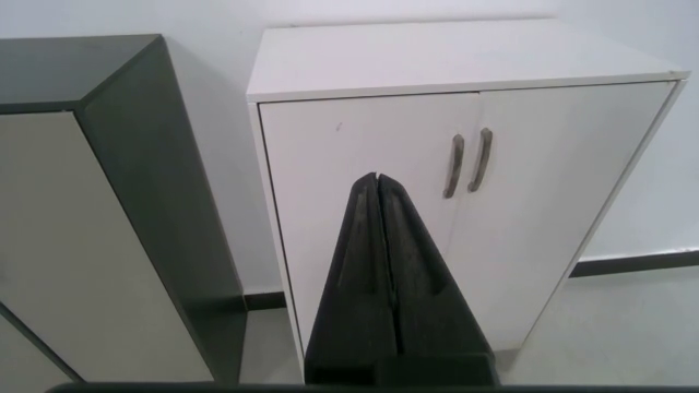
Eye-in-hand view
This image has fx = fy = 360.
**Question:** I'm trying to tell which is farther from the camera, the surface at (x=495, y=268) or the surface at (x=332, y=222).
1) the surface at (x=495, y=268) 2) the surface at (x=332, y=222)
**Answer:** 1) the surface at (x=495, y=268)

**Question:** Can you tell how far the surface at (x=531, y=323) is from the camera?
1) 14.4 inches 2) 7.6 inches 3) 4.0 inches 4) 27.4 inches
**Answer:** 4) 27.4 inches

**Question:** Please determine how far apart the surface at (x=332, y=222) and the surface at (x=531, y=323) are.
1) 54.1 inches 2) 38.5 inches 3) 27.4 inches 4) 19.5 inches
**Answer:** 4) 19.5 inches

**Question:** What's the z-distance of the surface at (x=566, y=200) from the camera?
1) 33.2 inches 2) 19.0 inches
**Answer:** 2) 19.0 inches

**Question:** Work out how far the surface at (x=402, y=54) is from the camera's viewpoint.
1) 35.1 inches 2) 8.3 inches 3) 17.1 inches 4) 4.1 inches
**Answer:** 3) 17.1 inches

**Question:** Check which of the surface at (x=573, y=321) and the surface at (x=596, y=124) is farther from the camera.
1) the surface at (x=573, y=321) 2) the surface at (x=596, y=124)
**Answer:** 1) the surface at (x=573, y=321)

